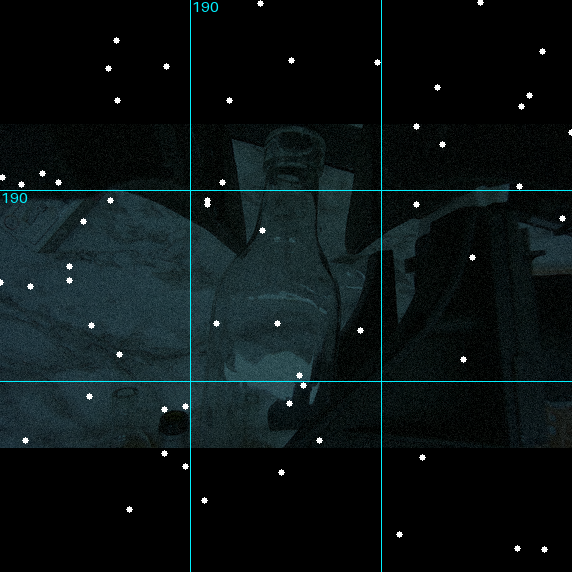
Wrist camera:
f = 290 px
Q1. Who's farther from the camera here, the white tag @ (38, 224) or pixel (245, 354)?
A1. white tag @ (38, 224)

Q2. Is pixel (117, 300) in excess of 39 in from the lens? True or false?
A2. False

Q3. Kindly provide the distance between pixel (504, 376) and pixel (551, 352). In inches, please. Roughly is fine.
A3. 2

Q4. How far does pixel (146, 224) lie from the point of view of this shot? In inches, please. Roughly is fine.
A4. 16

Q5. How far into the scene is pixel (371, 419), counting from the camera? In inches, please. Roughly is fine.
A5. 4

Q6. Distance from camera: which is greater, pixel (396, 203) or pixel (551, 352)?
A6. pixel (551, 352)

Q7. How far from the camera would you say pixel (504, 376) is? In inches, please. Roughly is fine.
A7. 4

